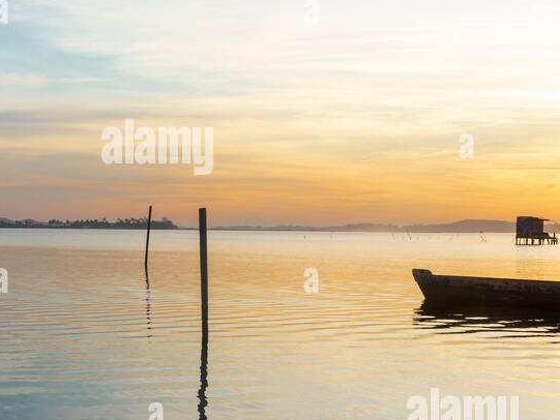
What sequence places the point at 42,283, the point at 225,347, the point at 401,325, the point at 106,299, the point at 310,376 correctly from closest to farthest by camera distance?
the point at 310,376 → the point at 225,347 → the point at 401,325 → the point at 106,299 → the point at 42,283

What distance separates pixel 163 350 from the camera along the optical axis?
26899 mm

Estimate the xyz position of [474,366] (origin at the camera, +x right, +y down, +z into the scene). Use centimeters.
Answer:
(533, 437, 2587)

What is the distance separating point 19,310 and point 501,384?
2077 centimetres

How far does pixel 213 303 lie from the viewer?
4364 centimetres

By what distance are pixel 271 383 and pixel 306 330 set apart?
1116 cm

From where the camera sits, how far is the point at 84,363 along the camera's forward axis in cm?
2334

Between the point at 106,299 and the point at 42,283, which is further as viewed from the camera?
the point at 42,283

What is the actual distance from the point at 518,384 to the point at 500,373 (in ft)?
5.27

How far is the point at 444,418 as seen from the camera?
60.1 feet

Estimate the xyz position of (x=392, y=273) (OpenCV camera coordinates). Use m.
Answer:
(8.99, 5.19, 74.48)

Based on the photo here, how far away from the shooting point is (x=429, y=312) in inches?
1630

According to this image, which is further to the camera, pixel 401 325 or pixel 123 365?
pixel 401 325

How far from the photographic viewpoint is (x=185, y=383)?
21.4 meters

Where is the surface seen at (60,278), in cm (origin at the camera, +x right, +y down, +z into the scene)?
(-1456, 461, 5787)

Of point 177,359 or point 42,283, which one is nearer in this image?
point 177,359

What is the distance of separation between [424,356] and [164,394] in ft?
34.0

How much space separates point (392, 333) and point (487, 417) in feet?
47.6

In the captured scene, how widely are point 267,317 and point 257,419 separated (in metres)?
20.1

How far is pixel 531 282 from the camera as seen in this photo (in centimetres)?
4154

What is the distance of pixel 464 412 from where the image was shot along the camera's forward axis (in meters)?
18.9

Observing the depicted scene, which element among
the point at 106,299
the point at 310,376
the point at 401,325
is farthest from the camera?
the point at 106,299

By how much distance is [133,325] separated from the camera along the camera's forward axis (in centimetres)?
3294
